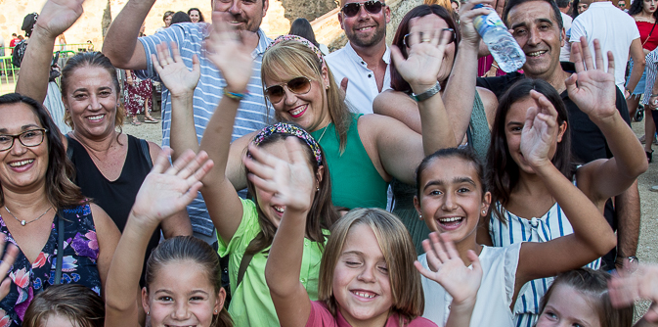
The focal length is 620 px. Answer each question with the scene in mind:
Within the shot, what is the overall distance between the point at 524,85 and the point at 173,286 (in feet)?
5.00

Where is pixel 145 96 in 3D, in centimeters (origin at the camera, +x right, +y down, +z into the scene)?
(-335, -122, 1104)

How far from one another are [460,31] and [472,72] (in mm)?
218

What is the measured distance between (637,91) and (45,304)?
7.36 m

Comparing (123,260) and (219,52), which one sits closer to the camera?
(123,260)

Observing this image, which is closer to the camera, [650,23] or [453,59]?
[453,59]

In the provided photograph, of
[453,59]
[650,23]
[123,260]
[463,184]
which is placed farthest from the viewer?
[650,23]

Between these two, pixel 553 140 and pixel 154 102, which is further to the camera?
pixel 154 102

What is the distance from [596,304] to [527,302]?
32cm

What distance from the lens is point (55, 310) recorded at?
1.90 metres

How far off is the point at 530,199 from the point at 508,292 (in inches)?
17.0

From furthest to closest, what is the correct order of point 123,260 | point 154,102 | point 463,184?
point 154,102 > point 463,184 > point 123,260

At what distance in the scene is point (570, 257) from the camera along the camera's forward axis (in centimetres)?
216

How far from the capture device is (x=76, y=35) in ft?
62.8

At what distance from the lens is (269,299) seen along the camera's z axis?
2.05 metres

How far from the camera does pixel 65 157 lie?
2.15m

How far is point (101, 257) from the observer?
2088mm

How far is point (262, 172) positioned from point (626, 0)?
17.0 meters

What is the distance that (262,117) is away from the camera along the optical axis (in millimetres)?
3010

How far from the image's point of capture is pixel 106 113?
2.46m

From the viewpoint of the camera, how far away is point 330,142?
248 centimetres

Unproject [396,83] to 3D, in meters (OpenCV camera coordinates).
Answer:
(0.32, -0.39, 3.06)

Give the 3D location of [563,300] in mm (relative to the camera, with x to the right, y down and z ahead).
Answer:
(742, 435, 2020)
